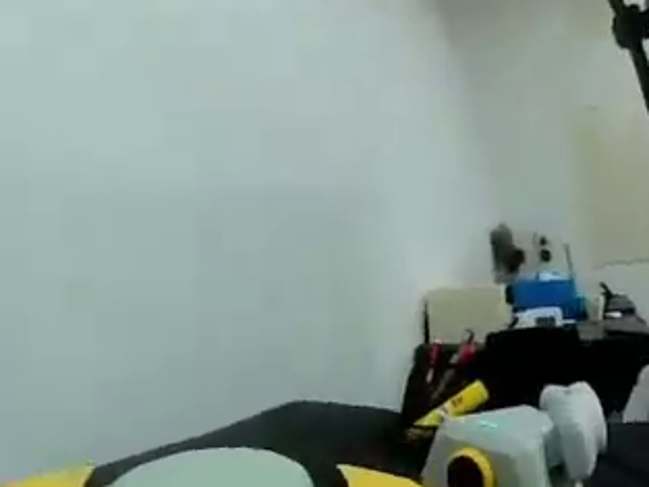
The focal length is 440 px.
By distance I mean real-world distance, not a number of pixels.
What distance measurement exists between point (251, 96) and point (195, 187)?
23.5 cm

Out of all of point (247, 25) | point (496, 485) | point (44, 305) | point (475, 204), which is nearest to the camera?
point (496, 485)

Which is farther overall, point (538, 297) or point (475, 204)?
point (475, 204)

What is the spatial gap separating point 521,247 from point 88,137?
2005 millimetres

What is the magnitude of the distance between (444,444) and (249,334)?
0.531 meters

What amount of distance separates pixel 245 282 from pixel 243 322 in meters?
0.063

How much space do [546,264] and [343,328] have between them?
1.511 m

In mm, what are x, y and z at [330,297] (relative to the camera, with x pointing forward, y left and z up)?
(876, -13, -106)

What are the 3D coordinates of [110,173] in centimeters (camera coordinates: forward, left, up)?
(51.5, 27.0, 9.6)

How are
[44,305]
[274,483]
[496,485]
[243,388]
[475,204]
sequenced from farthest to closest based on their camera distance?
[475,204] > [243,388] > [44,305] > [496,485] > [274,483]

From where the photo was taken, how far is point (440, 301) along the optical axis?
1238 mm

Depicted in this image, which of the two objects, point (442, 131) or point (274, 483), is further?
point (442, 131)

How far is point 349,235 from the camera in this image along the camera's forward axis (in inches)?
37.64

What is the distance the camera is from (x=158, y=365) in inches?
21.23

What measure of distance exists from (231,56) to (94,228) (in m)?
0.419

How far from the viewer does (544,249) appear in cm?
197.4

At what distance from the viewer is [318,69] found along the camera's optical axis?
37.69 inches

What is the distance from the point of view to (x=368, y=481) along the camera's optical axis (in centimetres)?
9.7

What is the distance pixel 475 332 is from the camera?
1.204m

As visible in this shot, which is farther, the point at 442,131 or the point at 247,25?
the point at 442,131

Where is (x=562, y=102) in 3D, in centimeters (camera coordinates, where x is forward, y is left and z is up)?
(188.6, -122.5, 69.0)

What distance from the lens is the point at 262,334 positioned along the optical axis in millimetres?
707

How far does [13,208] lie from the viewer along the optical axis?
1.323 feet
